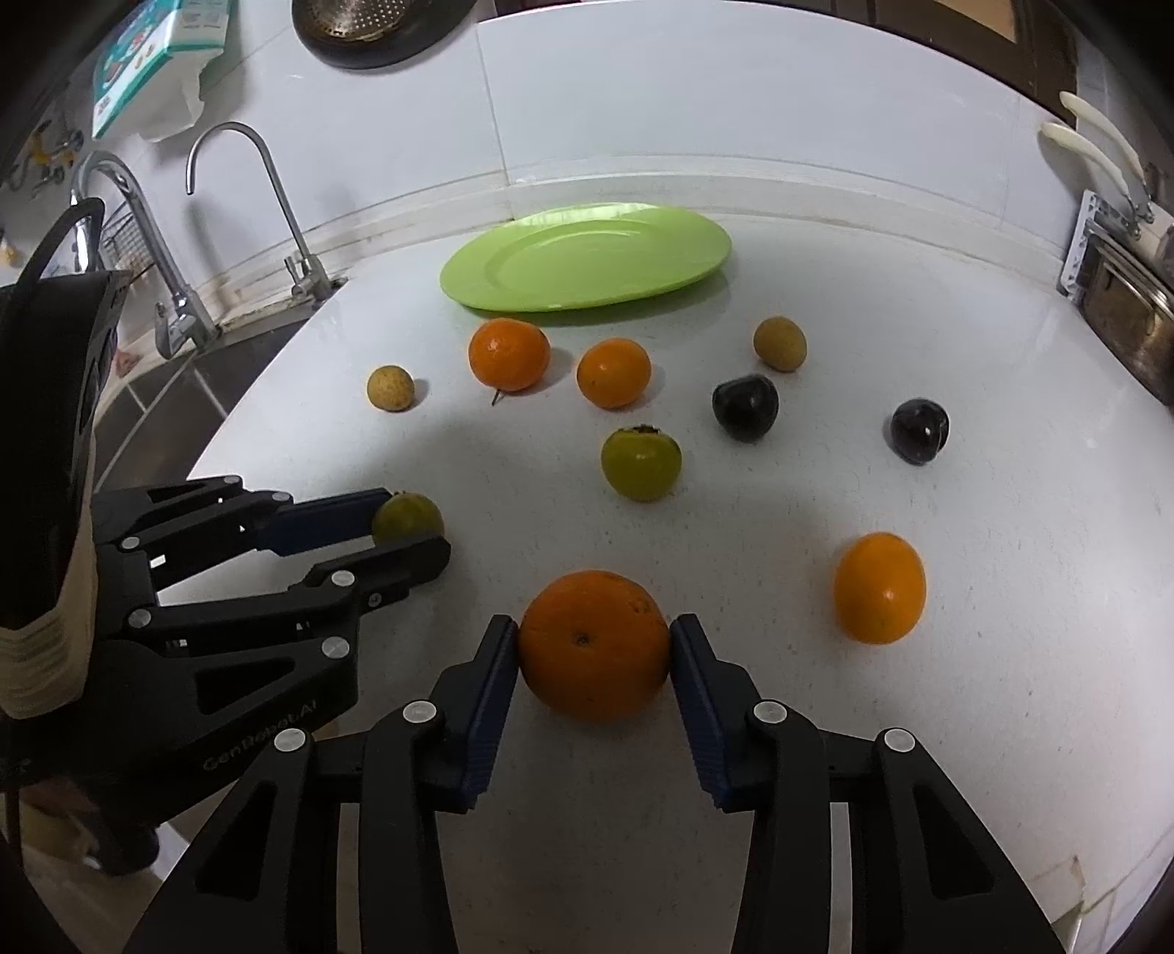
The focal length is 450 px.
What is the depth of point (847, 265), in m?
0.288
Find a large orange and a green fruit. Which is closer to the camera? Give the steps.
Large orange: pixel (593, 637), depth ≈ 10.3 cm
Green fruit: pixel (642, 459), depth ≈ 15.5 cm
Comparison: 10.3 < 15.5
Answer: large orange
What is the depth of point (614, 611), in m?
0.107
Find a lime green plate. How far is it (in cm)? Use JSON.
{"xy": [580, 256], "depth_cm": 31.2}
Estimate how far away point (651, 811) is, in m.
0.105
